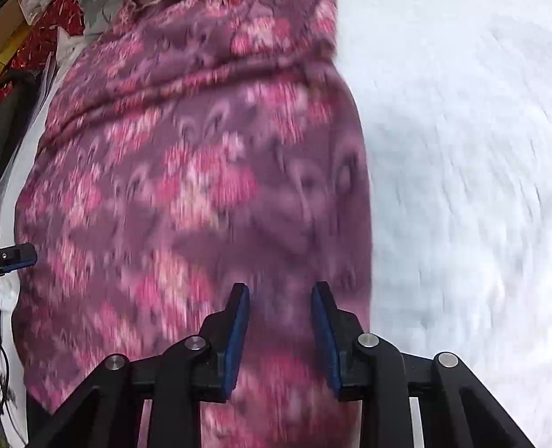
- depth of the purple-and-pink patterned garment at (192, 182) (cm): 16.9
- farther from viewpoint the point at (348, 66) vs the white fleecy bed cover at (492, 165): point at (348, 66)
- viewer distance to the point at (263, 342) (cm): 13.1
- range to the point at (234, 352) (cm): 8.0
- the purple-and-pink patterned garment at (192, 182) ↔ the white fleecy bed cover at (492, 165) distance (cm): 17.7
- the point at (154, 270) vs the point at (437, 87) closest: point at (437, 87)
- sensor-to-point at (495, 155) distance (cm): 10.3
